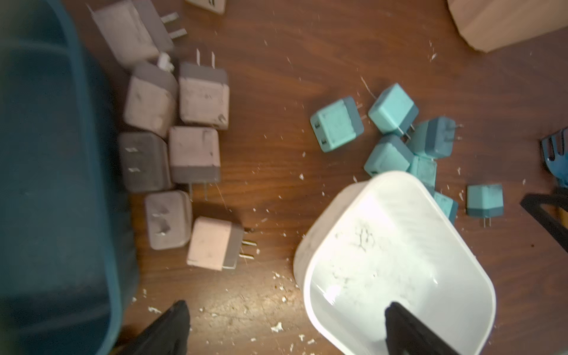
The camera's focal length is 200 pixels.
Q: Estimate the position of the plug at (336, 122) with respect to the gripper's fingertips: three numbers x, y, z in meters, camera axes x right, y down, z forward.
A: (0.055, -0.112, 0.113)
